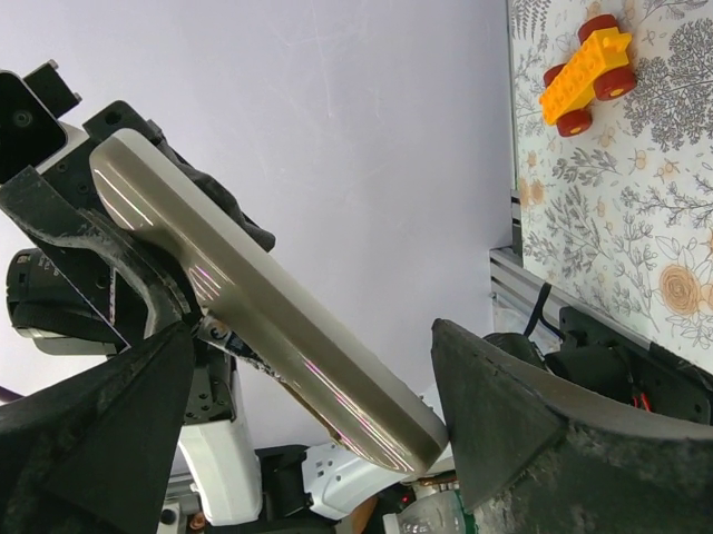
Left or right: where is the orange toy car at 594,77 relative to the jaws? Right.
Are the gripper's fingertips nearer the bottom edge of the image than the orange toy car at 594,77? Yes.
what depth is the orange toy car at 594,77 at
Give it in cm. 37.8 cm.
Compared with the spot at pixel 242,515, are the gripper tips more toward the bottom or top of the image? Top.
